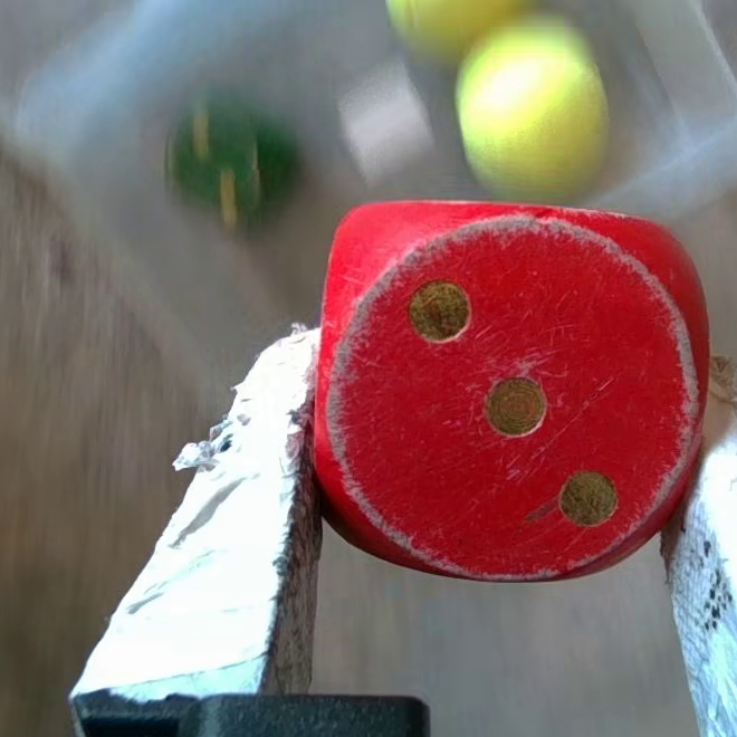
Next: the green die or the tennis ball at x=533, y=106, which is closer to the camera? tennis ball
the green die how wide
Report lengths in cm. Digits only. 6.6
Measure how far the green die at x=229, y=149 and the tennis ball at x=533, y=106 are from each other. Report lengths in cm. Digits only. 16.3
